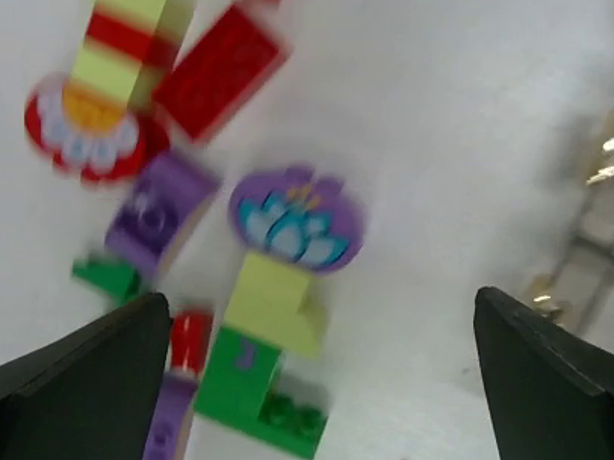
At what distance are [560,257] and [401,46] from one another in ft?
0.417

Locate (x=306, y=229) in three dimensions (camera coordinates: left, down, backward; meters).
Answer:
(0.000, 0.000, -0.271)

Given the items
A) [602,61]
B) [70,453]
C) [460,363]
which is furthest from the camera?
[460,363]

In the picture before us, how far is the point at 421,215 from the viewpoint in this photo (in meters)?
0.291

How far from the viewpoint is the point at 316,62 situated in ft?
0.960

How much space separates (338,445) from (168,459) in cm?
8.8

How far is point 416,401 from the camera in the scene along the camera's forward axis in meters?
0.302

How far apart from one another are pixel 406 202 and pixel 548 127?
0.247 ft

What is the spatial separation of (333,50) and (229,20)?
51 millimetres

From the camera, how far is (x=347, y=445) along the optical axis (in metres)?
0.312

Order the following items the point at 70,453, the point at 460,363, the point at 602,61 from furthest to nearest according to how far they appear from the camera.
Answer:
the point at 460,363 → the point at 602,61 → the point at 70,453

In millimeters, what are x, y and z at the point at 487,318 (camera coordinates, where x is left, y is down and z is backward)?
(-41, 20, -133)

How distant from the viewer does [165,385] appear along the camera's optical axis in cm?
32.0

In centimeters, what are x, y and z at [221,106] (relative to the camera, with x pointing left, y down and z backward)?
(4.0, -5.9, -28.7)

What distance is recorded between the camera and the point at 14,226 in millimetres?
335

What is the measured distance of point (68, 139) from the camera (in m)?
0.289

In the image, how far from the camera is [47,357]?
0.103m

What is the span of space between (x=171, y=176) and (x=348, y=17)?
115mm

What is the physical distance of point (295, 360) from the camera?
0.312 m

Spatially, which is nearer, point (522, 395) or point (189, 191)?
point (522, 395)

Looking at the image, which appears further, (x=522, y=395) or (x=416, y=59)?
(x=416, y=59)

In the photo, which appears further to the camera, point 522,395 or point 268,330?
point 268,330

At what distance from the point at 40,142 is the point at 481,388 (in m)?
0.247
